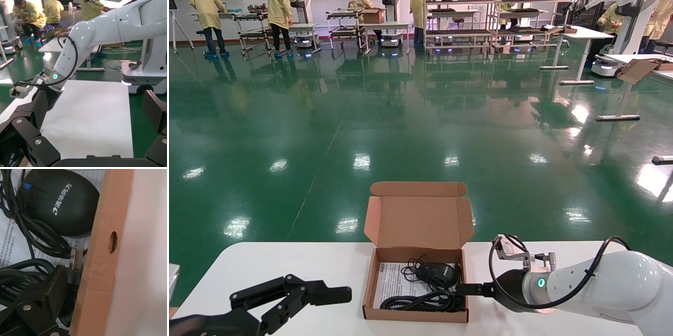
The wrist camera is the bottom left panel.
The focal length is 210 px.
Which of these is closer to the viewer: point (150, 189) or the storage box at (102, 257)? storage box at (102, 257)
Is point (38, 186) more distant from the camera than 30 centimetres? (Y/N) N
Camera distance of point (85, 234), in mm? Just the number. 207
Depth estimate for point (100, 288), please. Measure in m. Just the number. 0.166
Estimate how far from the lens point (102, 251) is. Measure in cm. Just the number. 16.0
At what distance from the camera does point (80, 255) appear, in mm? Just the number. 203
